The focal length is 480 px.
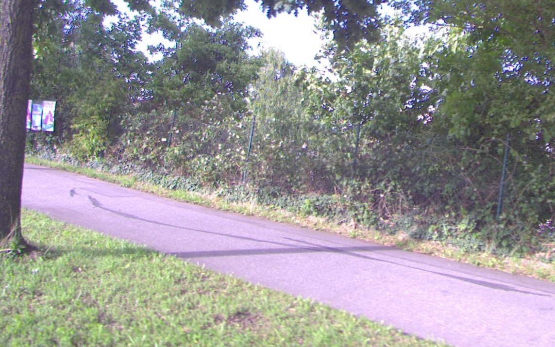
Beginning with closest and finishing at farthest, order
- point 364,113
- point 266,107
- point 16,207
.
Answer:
point 16,207, point 364,113, point 266,107

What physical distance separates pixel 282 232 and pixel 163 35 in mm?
9833

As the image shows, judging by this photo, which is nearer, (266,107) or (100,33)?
(100,33)

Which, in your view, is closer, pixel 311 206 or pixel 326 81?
pixel 311 206

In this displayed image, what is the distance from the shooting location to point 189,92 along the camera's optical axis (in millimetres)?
14670

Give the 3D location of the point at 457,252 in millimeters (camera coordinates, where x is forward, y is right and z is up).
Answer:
(6987, 2733, -1165)

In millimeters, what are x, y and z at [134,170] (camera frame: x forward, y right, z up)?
(12917, -3559, 85)

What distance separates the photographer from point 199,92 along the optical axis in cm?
1391

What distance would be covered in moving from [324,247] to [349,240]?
2.46 feet

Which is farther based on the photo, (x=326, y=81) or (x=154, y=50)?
(x=154, y=50)

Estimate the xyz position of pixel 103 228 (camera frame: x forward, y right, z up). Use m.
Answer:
(7.40, -2.47, -0.77)

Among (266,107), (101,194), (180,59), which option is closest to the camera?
(101,194)

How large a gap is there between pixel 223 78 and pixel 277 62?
1409 inches

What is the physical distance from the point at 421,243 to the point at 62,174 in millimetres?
9501

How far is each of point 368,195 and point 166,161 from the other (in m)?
5.56

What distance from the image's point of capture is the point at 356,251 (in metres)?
6.97

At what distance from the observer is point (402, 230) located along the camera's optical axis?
308 inches

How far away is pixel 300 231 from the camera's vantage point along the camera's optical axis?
8087 millimetres

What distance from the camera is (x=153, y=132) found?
1290 centimetres

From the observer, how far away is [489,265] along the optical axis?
6495 mm

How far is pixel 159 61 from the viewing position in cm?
1603

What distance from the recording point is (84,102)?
13.8 m

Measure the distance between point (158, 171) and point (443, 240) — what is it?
7.18 meters
